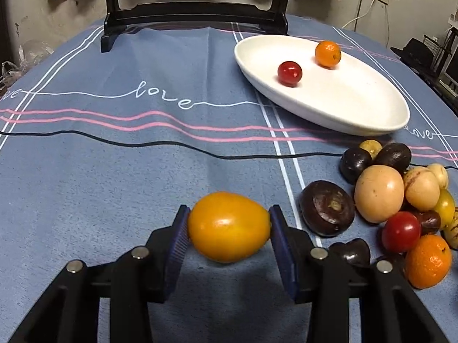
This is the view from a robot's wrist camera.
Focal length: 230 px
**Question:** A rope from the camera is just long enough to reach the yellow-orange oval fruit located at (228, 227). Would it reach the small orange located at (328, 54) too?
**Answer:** no

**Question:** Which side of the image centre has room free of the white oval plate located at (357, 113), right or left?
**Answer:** left

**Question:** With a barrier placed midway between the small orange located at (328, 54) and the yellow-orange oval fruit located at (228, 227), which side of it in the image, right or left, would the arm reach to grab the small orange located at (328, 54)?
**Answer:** right

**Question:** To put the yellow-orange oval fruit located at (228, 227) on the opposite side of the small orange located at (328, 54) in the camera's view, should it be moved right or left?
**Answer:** right

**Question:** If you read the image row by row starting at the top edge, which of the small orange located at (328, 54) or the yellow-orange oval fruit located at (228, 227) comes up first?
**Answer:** the small orange

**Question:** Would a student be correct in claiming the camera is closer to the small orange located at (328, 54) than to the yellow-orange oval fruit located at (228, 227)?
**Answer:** no

